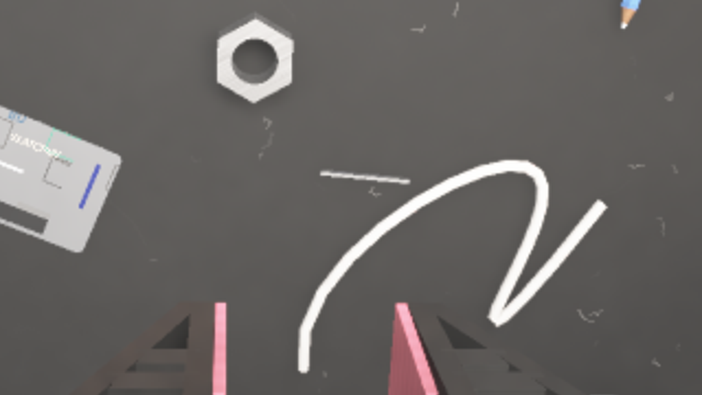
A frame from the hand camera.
> Pixel <312, 330> is how far from the nut located at <244, 80>?
roughly 5.4 inches
> The card located at <14, 170> is how far from pixel <459, 75>?
roughly 8.2 inches
> Pixel <637, 16> is how far from pixel <558, 213>?
roughly 3.9 inches
> Pixel <49, 275> is how far from pixel <34, 312>?
roughly 0.9 inches
> Tell me how far into the scene the nut located at <244, 80> sits, measured from the camera.
roughly 15.6 inches
